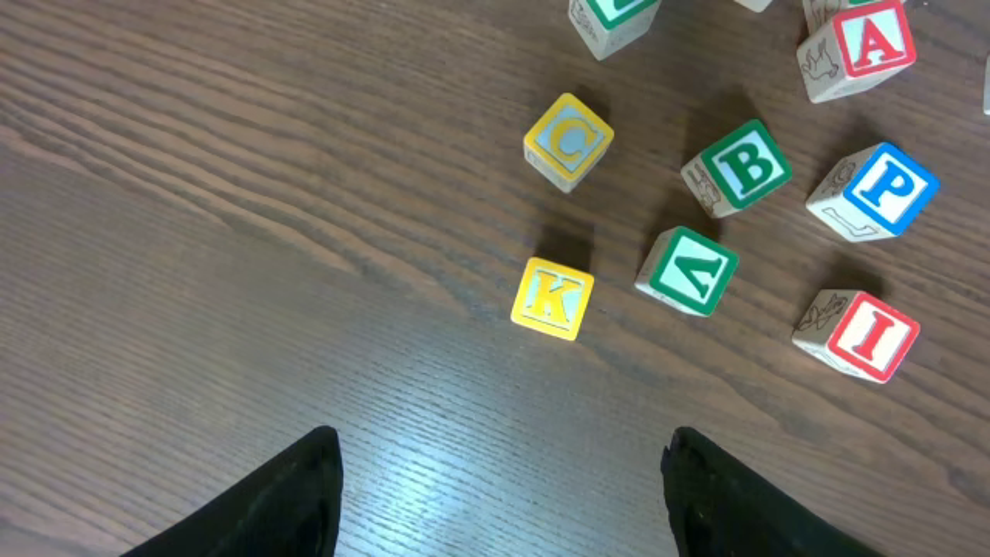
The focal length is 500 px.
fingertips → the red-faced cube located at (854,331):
7.5 inches.
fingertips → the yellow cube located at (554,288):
5.1 inches.
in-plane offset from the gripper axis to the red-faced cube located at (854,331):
6.0 inches to the right and 1.6 inches down.
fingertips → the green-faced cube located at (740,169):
7.0 inches.
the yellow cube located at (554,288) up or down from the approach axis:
Down.
